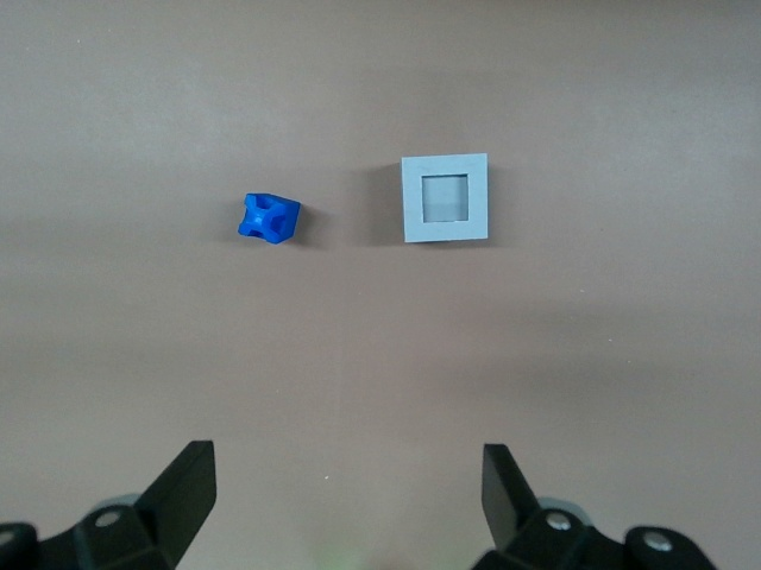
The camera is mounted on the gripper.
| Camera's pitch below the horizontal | 80 degrees |
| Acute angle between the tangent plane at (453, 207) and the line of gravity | 86 degrees |
